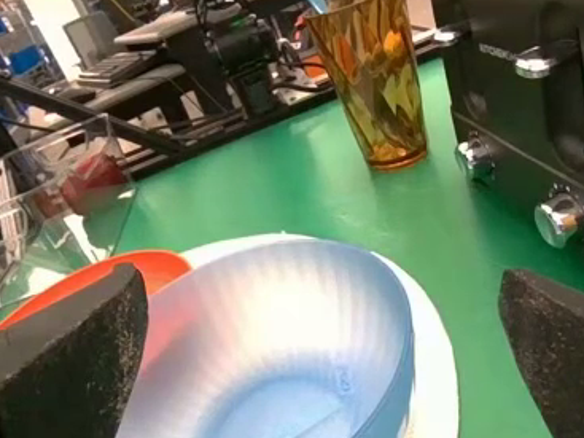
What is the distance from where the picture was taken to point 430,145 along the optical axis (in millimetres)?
522

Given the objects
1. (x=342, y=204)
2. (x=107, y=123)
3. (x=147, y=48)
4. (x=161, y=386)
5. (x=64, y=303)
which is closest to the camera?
(x=64, y=303)

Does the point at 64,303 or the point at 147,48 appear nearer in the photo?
the point at 64,303

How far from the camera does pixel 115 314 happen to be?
9.7 centimetres

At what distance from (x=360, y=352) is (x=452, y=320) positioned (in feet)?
0.232

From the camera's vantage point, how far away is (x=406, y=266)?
0.375 meters

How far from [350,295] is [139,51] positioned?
1.348 m

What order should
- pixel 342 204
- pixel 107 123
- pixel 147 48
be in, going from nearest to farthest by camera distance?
pixel 342 204 < pixel 107 123 < pixel 147 48

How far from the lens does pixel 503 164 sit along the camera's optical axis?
0.351m

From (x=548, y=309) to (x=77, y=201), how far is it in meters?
0.605

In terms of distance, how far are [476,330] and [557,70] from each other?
14.6 cm

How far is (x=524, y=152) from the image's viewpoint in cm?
31.7

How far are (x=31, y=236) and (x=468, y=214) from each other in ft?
1.564

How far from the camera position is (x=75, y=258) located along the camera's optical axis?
577 millimetres

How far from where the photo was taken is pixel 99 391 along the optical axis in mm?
92

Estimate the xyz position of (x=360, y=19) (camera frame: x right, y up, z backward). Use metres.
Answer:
(0.056, 0.164, -0.424)

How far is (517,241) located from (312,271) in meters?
0.153

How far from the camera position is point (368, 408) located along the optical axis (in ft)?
0.838

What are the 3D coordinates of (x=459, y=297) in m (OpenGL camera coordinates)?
(0.105, -0.049, -0.329)

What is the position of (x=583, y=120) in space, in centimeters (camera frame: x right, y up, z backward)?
(14.1, 4.8, -25.0)

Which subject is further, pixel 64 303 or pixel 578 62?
pixel 578 62

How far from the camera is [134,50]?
1466 millimetres
